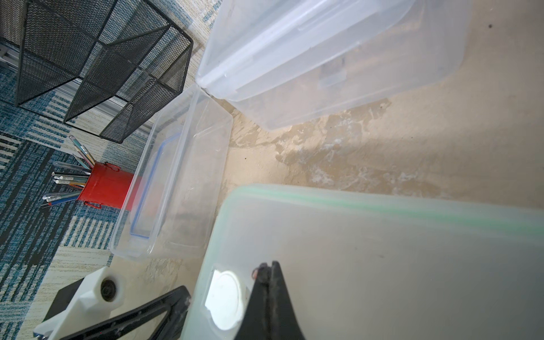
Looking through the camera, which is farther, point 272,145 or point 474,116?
point 272,145

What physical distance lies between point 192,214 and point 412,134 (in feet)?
0.870

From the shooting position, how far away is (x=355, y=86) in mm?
176

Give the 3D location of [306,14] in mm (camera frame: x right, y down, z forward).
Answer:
(24, -90, 121)

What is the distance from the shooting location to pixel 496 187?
4.82 inches

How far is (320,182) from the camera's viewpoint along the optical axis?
0.203 m

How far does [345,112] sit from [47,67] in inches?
27.36

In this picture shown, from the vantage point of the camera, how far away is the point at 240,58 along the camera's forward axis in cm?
15.8

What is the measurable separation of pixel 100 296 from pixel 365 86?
26.0cm

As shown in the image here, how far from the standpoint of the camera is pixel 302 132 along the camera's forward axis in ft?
0.797

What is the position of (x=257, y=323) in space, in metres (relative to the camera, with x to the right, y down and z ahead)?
(-0.004, 0.047, 0.063)

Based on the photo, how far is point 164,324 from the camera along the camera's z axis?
147 millimetres

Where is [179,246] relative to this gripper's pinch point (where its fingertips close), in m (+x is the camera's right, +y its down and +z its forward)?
(-0.117, 0.044, 0.153)

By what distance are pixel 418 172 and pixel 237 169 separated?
222 mm

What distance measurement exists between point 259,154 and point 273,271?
201 millimetres

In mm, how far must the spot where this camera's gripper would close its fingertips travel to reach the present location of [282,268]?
75

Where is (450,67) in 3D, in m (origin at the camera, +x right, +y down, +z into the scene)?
(0.146, -0.076, 0.154)

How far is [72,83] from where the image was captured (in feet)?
1.770

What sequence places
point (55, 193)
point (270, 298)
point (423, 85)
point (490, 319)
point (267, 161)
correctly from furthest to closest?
point (55, 193), point (267, 161), point (423, 85), point (490, 319), point (270, 298)

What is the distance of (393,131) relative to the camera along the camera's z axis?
17.3cm

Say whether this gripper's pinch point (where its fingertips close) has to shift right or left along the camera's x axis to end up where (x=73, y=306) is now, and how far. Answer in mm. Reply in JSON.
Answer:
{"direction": "left", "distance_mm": 129}

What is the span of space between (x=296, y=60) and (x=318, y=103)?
6.8 centimetres

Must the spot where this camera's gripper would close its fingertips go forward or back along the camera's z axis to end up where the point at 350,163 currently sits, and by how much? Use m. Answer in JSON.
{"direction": "forward", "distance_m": 0.094}

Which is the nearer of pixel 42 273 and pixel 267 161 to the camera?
pixel 267 161

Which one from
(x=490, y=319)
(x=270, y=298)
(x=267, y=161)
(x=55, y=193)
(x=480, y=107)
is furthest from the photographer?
(x=55, y=193)

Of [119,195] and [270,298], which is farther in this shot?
[119,195]

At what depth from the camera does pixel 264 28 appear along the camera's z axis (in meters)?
0.142
